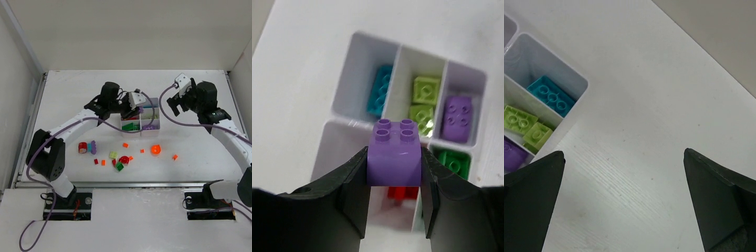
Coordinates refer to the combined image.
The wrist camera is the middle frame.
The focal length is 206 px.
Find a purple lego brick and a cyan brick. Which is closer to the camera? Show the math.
Purple lego brick: pixel (394, 143), depth ≈ 12.8 cm
Cyan brick: pixel (379, 91), depth ≈ 26.8 cm
Compare the depths: 12.8 < 26.8
Closer to the camera: purple lego brick
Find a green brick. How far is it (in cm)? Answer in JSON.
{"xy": [454, 162], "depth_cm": 24.2}
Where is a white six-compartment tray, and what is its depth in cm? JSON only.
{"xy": [399, 52], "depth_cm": 21.9}
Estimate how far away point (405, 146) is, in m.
0.125
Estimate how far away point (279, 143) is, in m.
0.370
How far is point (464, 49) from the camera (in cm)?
32.1
